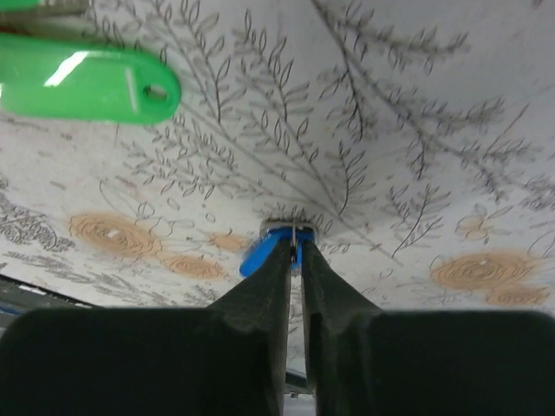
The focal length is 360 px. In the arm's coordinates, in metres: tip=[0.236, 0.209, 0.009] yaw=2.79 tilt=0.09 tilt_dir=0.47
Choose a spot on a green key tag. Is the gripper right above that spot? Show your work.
Green key tag: pixel (87, 89)
Spot straight below the gripper: (296, 234)
Gap right in the image ≈ -0.051 m
Gap up in the image ≈ 0.076 m
Image right, in the arm's axes = (cos(yaw), sin(yaw)) = (cos(2.79), sin(2.79)) = (-0.939, 0.344)
Image up, in the arm's axes = (-sin(yaw), cos(yaw)) = (-0.344, -0.939)
Move = gap right · image right + gap up · image up = -0.051 · (-0.939, 0.344) + 0.076 · (-0.344, -0.939) = (0.022, -0.089) m
Goal = tip + move = (0.236, 0.209) + (0.022, -0.089) = (0.258, 0.120) m
Distance to move = √(0.022² + (-0.089)²) = 0.092 m
Lined up (within 0.02 m)? 0.092 ≥ 0.02, so no
